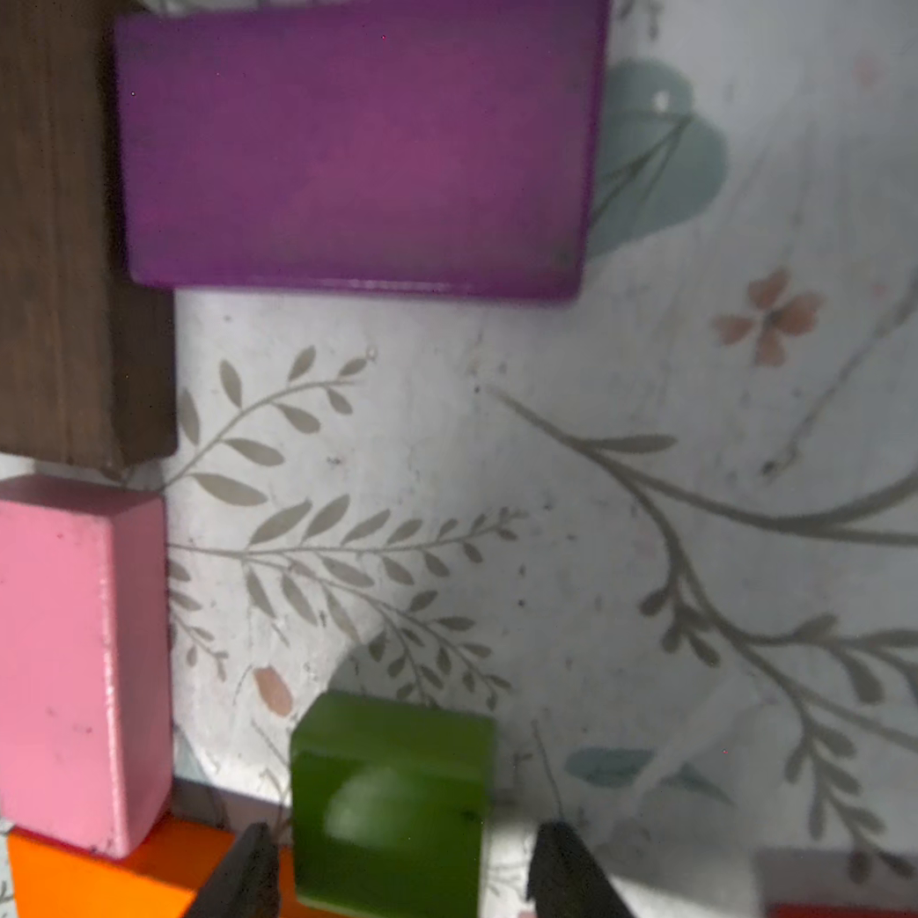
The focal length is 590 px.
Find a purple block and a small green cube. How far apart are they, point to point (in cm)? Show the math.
Purple block: pixel (365, 144), depth ≈ 6.8 cm
Small green cube: pixel (389, 764), depth ≈ 8.6 cm
Difference in the image plane ≈ 7.3 cm
Depth difference = 8.6 - 6.8 = 1.8 cm
Distance = √(difference in the image plane² + depth difference²) = √(7.3² + 1.8²) = 7.5 cm
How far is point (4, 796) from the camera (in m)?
0.110
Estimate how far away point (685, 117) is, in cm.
7.2
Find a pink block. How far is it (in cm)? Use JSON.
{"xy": [61, 540], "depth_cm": 9.3}
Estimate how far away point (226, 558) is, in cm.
10.3
